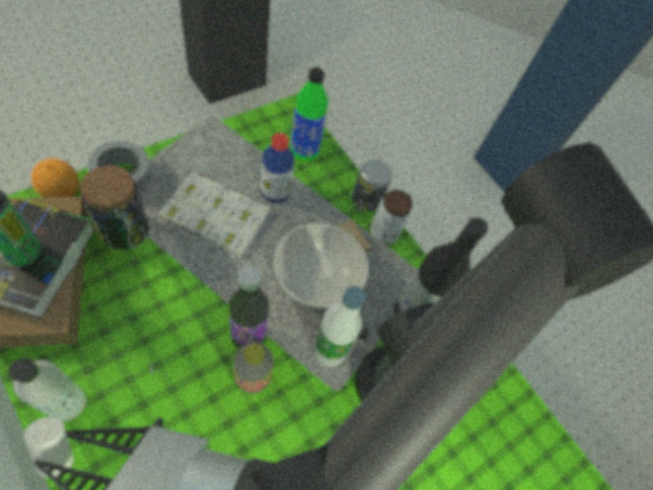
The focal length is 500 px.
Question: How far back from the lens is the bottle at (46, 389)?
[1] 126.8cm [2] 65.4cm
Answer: 2

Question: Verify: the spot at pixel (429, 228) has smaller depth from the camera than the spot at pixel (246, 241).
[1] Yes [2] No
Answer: 2

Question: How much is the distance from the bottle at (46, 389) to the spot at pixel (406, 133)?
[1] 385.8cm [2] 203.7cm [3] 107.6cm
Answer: 2

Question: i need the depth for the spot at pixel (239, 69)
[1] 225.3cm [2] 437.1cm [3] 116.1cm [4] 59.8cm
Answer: 1

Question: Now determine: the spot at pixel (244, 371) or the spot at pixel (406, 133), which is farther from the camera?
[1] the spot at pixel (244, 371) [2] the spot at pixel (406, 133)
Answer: 2

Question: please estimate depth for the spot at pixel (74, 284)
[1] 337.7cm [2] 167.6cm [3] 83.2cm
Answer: 3

